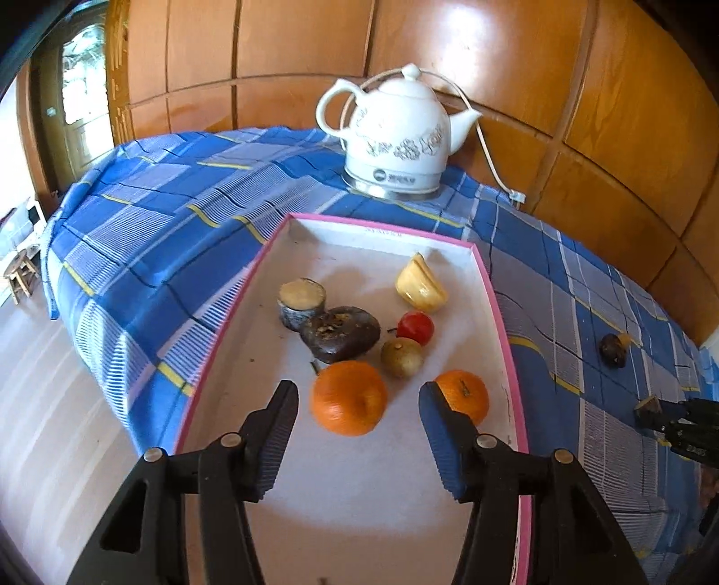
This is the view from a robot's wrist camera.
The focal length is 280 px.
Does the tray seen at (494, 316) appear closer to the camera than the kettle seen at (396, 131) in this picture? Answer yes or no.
Yes.
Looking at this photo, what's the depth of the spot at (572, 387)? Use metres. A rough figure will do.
Approx. 0.19 metres.
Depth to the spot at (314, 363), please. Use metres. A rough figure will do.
Approx. 0.18 metres.
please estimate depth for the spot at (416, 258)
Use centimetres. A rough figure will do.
Approx. 22 centimetres.
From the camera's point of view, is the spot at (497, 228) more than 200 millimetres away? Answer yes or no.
Yes.
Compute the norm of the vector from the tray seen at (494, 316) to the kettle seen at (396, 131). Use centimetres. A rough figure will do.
Approx. 26 centimetres.
